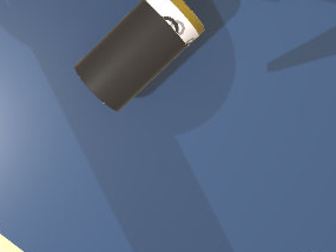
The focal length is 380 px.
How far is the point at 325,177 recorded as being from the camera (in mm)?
233

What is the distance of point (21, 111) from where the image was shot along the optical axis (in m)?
0.214

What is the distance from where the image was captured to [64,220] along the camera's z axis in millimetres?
231

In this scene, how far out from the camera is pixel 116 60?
0.178m

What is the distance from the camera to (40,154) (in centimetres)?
22.1

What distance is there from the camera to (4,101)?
21.2 cm

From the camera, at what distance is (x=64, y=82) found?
0.212 metres

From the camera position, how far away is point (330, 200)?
0.777 ft

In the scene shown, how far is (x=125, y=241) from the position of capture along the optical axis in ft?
0.775
